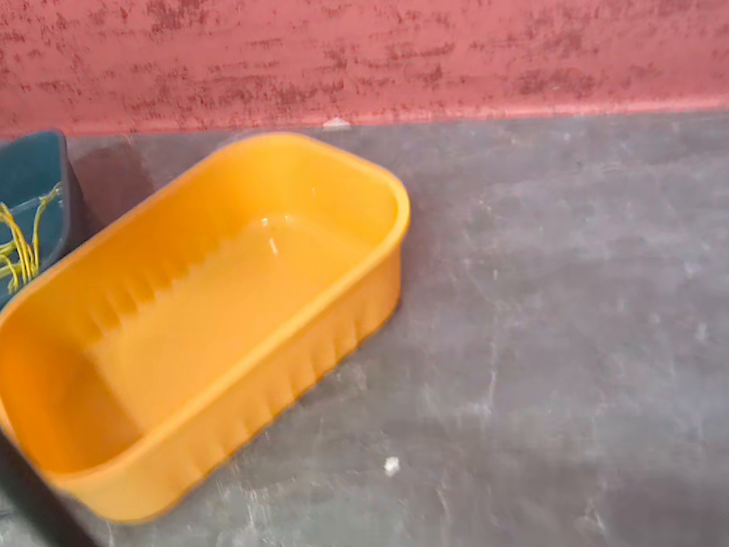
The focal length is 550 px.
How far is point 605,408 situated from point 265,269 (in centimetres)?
20.4

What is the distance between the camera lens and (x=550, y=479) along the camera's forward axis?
0.271m

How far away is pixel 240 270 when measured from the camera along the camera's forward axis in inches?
15.18

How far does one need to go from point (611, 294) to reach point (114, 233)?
0.942ft

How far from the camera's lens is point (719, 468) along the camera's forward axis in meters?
0.271

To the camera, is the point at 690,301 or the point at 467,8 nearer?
the point at 690,301

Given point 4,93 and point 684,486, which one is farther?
point 4,93

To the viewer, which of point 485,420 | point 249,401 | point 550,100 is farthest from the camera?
point 550,100

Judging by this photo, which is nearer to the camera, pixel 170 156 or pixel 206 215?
pixel 206 215

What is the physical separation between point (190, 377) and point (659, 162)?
12.14 inches

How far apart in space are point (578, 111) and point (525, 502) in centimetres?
30.3

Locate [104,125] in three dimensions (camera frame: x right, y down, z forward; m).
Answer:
(-0.316, -0.172, 0.621)

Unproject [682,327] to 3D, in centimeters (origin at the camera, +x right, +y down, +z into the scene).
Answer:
(14.1, 2.5, 31.9)

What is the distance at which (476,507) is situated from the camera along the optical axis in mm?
264

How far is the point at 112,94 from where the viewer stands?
1.914ft

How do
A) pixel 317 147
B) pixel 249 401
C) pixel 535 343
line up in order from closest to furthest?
pixel 249 401, pixel 535 343, pixel 317 147

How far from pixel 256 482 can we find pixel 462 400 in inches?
4.35

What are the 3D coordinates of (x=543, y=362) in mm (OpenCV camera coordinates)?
(82, 42, 313)

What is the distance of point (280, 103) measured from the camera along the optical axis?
0.536 meters

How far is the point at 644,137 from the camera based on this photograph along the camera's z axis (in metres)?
0.420

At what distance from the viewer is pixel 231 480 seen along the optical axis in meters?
0.280

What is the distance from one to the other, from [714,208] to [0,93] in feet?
2.400

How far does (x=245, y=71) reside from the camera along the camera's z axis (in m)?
0.521
